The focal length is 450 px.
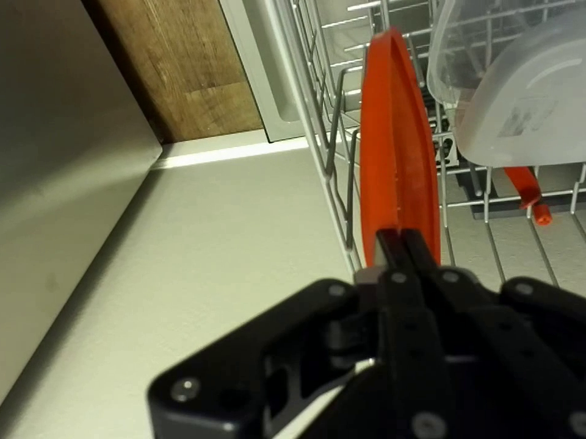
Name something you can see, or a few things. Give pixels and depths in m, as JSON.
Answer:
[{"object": "red lid", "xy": [378, 146], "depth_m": 0.180}]

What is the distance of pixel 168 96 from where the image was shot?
0.991 m

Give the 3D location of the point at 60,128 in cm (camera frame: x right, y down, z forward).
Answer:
(-36.4, -14.2, 72.8)

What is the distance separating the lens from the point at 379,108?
18.5 centimetres

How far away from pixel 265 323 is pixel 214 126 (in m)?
0.947

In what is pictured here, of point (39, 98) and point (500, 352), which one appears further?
point (39, 98)

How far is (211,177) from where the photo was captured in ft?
2.966

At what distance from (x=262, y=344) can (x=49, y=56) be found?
783 mm

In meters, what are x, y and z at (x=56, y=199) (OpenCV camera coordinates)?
(-0.354, -0.030, 0.698)

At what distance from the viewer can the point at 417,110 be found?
0.658 ft

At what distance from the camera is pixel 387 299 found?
11.4 centimetres

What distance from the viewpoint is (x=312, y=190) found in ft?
2.524

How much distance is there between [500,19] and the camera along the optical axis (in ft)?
0.837

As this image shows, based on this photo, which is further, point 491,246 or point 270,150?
point 270,150

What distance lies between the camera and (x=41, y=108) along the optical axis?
0.696m

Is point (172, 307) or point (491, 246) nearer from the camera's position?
point (491, 246)

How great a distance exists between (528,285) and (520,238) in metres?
0.348

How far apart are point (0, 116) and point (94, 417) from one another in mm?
410
